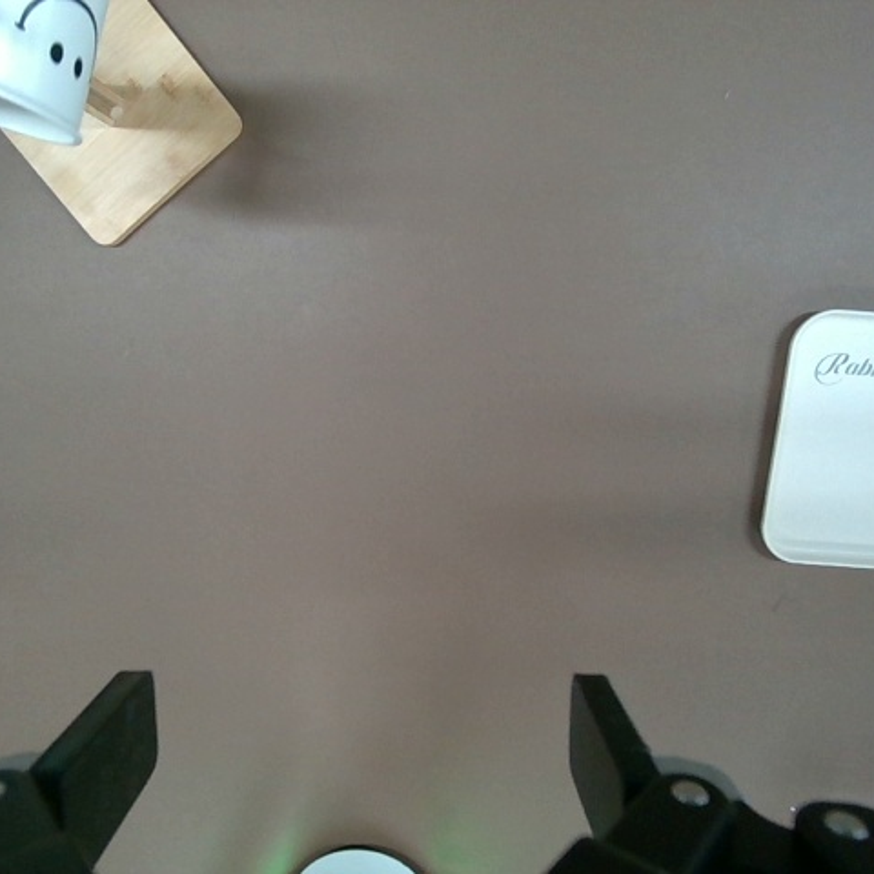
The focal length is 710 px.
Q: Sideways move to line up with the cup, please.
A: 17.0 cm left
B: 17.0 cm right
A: A
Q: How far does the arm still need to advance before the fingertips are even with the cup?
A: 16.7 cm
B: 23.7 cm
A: A
